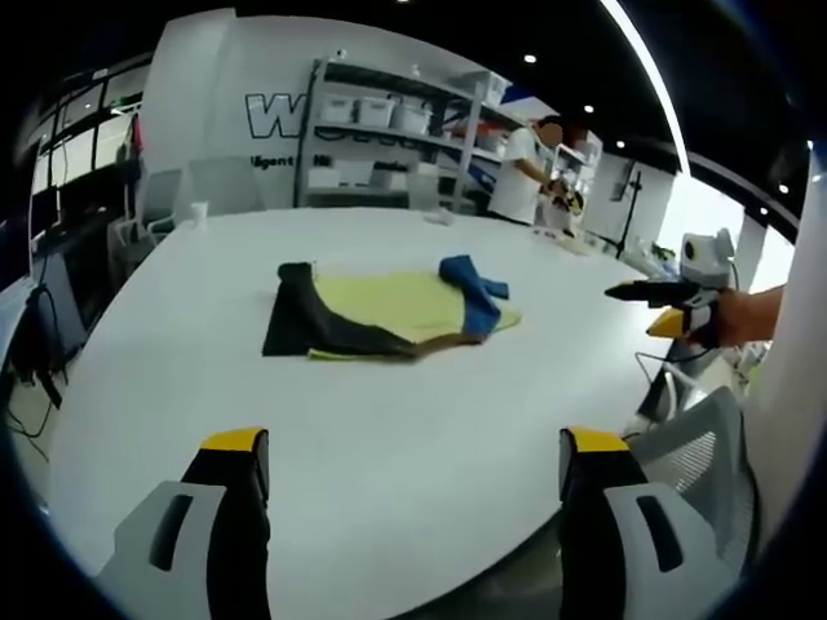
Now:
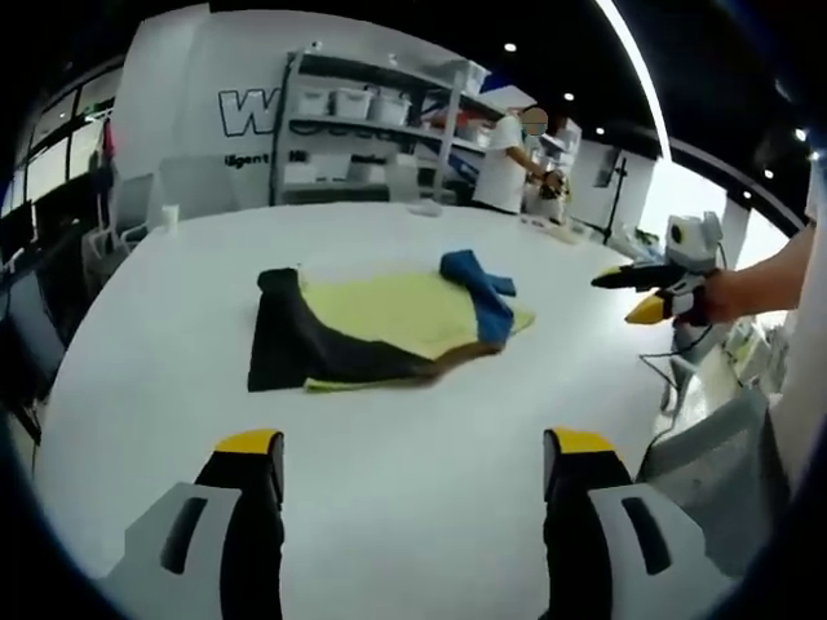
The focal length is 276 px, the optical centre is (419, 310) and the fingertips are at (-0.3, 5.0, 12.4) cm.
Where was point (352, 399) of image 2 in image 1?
[346, 368]
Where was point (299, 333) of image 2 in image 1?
[308, 316]
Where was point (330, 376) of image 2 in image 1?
[329, 348]
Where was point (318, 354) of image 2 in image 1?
[322, 332]
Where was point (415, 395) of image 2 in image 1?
[401, 370]
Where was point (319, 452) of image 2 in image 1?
[313, 405]
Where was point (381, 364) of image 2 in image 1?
[374, 344]
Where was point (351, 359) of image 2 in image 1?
[349, 338]
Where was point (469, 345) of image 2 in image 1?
[452, 335]
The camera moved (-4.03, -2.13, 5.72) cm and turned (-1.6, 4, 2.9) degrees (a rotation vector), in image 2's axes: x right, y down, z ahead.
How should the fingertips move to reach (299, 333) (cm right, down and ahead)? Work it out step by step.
Same point in image 1: (308, 316)
Lens distortion: too large to triangulate
Depth by eye ≈ 27.8 cm
Right of the camera ≈ -13.0 cm
Down from the camera ≈ 2.6 cm
From the fingertips = (right, down, depth) − fingertips = (-13.0, 2.6, 27.8) − (-0.3, 5.0, 12.4) = (-12.7, -2.4, 15.4) cm
Would closing now pinch that exact spot? no
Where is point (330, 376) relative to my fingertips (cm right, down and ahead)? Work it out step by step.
Same point in image 1: (329, 348)
Lens distortion: small
With the camera's turn undone = (329, 348) rotated by (1.6, -4, -2.9) degrees = (309, 346)
Disparity in y = 346 − 376 = -30 px
Pixels from centre = 346 − 310 = 36 px
Depth = (focal length × move down − pixels from centre × move ahead) / disparity = (276 × (-2.13) − 36 × 5.72) / (-30) = (-587.88 − 205.92) / (-30) = -793.8 / (-30) = 26.5 cm
Right of the camera ≈ -9.1 cm
Down from the camera ≈ 6.8 cm
From the fingertips = (right, down, depth) − fingertips = (-9.1, 6.8, 26.5) − (-0.3, 5.0, 12.4) = (-8.8, 1.8, 14.1) cm
Would closing now pinch that exact spot? no
